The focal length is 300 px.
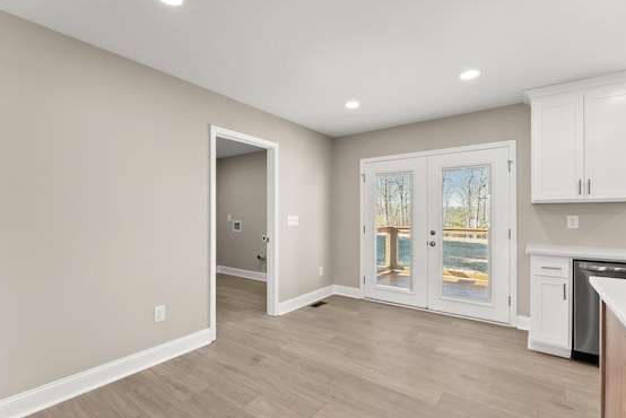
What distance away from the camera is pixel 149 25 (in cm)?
205

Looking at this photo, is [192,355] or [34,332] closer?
[34,332]

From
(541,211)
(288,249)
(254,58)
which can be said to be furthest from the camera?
(288,249)

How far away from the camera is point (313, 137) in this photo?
4542 millimetres

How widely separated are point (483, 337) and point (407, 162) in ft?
7.63

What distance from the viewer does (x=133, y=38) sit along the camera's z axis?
221 cm

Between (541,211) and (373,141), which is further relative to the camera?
(373,141)

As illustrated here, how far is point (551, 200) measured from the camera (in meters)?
2.97

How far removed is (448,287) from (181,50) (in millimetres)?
3903

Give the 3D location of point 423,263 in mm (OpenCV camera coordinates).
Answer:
(1505, 748, 4031)

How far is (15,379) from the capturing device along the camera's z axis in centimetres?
192

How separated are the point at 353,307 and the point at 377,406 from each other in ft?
7.00

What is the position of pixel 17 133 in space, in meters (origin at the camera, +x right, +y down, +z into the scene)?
(-1.91, -0.49, 1.95)

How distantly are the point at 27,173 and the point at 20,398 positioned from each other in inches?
57.0

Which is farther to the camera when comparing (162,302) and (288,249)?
(288,249)

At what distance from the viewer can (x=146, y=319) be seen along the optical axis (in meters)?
2.58

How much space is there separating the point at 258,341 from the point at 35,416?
5.46ft

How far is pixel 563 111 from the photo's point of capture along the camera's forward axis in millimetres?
2896

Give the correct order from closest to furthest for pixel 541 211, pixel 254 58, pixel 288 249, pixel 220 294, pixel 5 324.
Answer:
1. pixel 5 324
2. pixel 254 58
3. pixel 541 211
4. pixel 288 249
5. pixel 220 294

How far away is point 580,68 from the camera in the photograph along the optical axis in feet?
8.41

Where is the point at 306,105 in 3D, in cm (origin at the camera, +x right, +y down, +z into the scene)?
(-7, -123, 353)

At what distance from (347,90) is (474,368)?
9.35 ft

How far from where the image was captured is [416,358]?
2.68m
